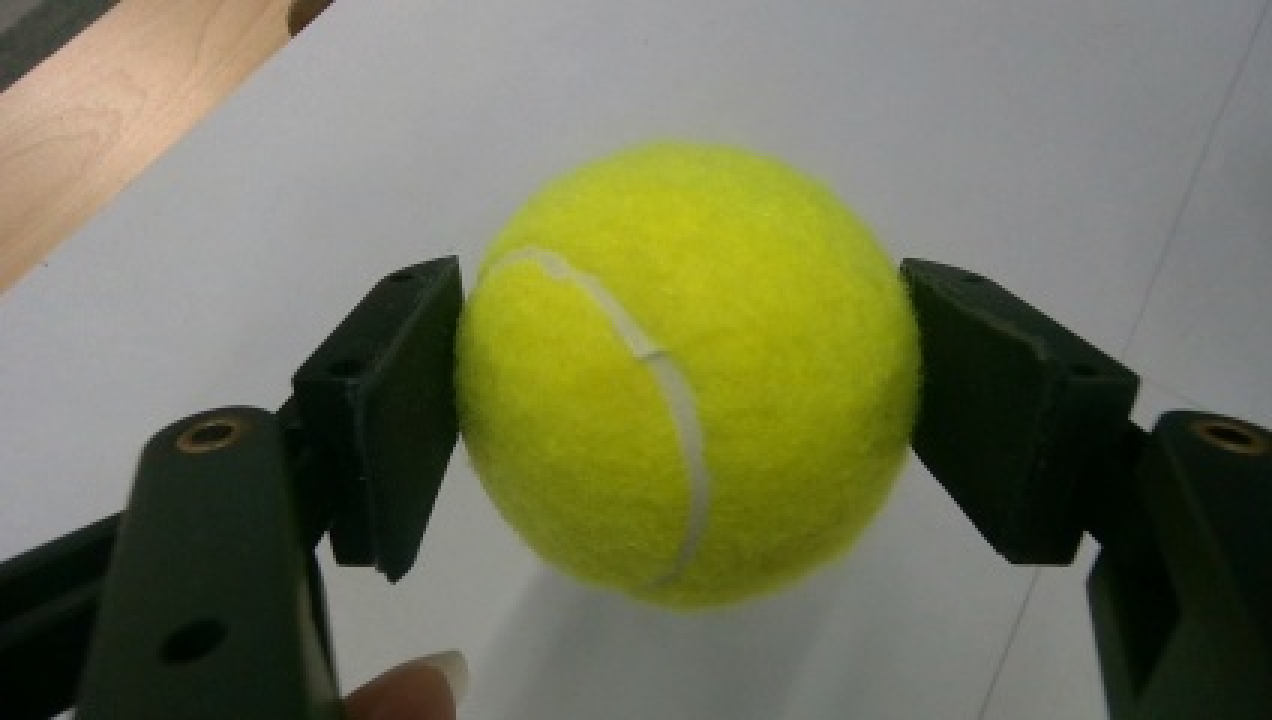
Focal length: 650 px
Ignore everything else; how wide is the tennis ball?
A: 0.221 meters B: 0.121 meters C: 0.403 meters D: 0.066 meters
=> D: 0.066 meters
Need depth of the tennis ball from the camera.
A: 0.080 meters B: 0.347 meters C: 0.167 meters D: 0.038 meters
=> A: 0.080 meters
